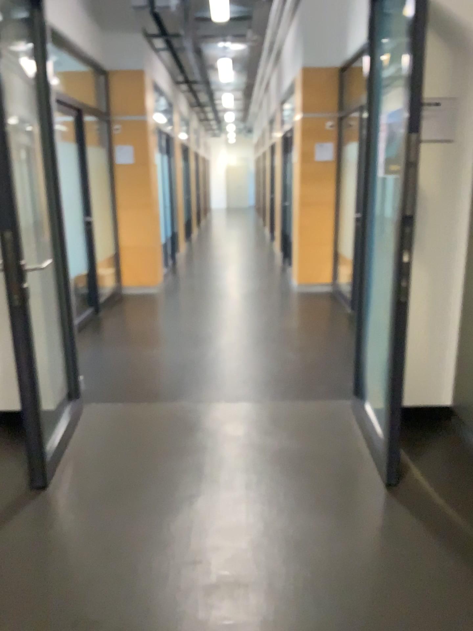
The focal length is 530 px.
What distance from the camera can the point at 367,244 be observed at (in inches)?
119

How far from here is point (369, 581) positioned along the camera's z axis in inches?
76.1

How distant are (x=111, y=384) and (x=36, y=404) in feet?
4.31

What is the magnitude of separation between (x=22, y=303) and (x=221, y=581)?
1.39 meters

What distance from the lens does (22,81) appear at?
7.17 feet

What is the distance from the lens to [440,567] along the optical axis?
200 centimetres

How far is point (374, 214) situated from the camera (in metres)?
2.82

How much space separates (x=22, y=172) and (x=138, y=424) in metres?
1.58

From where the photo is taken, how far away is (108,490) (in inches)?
98.3

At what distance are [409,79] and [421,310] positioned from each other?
1.39m

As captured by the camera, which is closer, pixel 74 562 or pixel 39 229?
pixel 74 562

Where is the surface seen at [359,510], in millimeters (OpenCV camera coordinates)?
(535, 860, 2338)

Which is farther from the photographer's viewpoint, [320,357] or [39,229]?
[320,357]

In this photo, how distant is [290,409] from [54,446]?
1416 mm

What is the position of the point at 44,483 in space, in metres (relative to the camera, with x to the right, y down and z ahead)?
(-0.91, 0.80, 2.51)

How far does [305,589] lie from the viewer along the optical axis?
1.90 m

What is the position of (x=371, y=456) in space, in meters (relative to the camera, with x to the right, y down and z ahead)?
(0.68, 0.72, 2.72)

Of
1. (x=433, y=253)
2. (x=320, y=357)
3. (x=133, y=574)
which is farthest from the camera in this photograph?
(x=320, y=357)

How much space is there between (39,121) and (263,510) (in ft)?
6.74

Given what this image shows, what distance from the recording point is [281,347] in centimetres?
452

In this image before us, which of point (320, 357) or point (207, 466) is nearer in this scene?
point (207, 466)

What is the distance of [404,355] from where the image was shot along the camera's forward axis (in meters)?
2.41

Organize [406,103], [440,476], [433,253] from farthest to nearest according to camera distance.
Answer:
1. [433,253]
2. [440,476]
3. [406,103]
